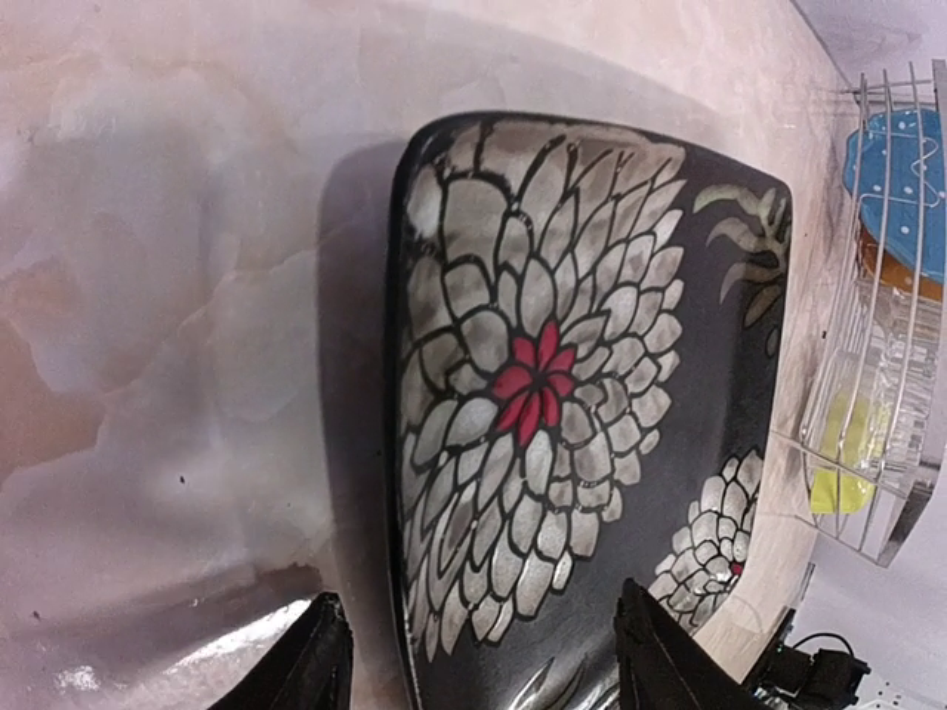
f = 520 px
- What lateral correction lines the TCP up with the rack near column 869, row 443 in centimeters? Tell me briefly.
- 24.4 centimetres to the right.
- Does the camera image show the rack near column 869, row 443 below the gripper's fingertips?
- No.
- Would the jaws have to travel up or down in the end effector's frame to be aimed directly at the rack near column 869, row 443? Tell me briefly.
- Shift down.
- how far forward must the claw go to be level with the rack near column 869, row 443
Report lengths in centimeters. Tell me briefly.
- About 14.4 centimetres along the axis.
